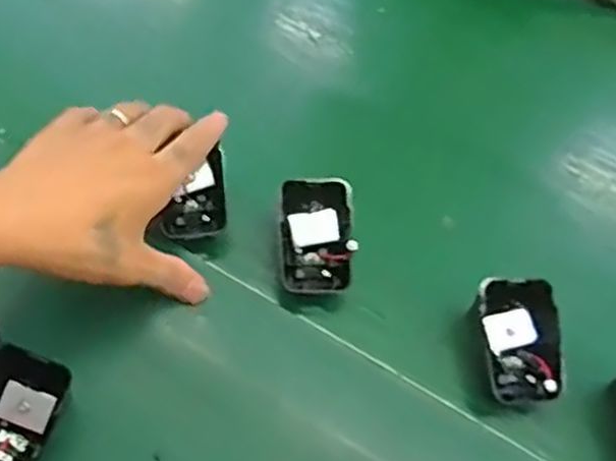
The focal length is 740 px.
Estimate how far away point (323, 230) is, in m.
0.443
